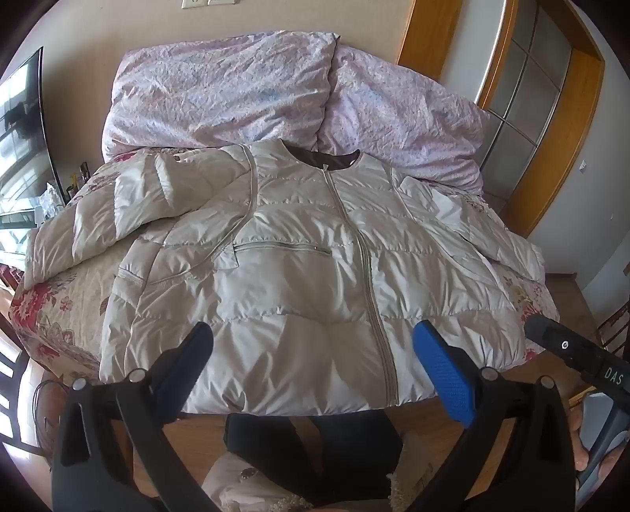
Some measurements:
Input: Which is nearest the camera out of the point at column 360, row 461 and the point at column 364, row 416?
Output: The point at column 360, row 461.
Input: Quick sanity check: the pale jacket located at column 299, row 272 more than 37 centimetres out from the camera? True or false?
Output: False.
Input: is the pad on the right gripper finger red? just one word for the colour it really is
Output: blue
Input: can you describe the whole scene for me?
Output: a light puffy jacket with a front zip is spread out on a surface covered in floral fabric, with two patterned pillows behind it. two dark gripper arms reach in from the bottom, one with a blue pad and one with a black pad. there's a screen on the left and a wood-framed opening with panels on the right, and someone's legs show at the bottom.
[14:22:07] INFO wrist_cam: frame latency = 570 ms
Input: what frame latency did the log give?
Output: 570 ms
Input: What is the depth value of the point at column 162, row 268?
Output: Approx. 24 centimetres.
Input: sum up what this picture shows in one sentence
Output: a pale quilted jacket laid flat on floral fabric in front of two pillows, seen from between a pair of gripper fingers.
